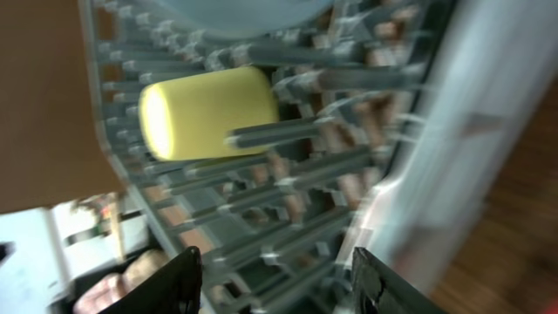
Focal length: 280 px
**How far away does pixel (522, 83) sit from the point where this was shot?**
It's 9.7 centimeters away.

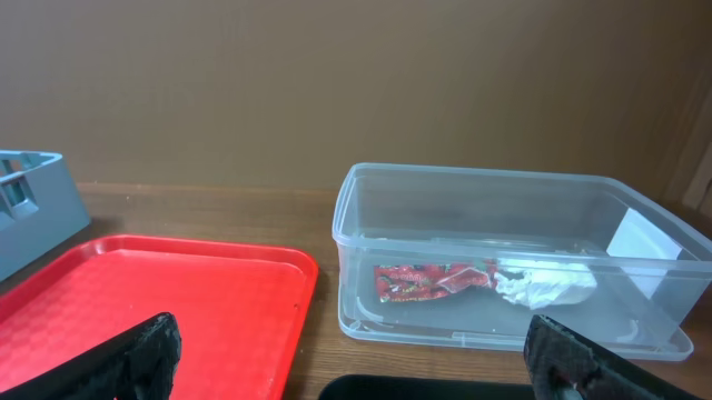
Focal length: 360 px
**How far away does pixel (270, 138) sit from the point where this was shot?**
It's 59.7 centimeters away.

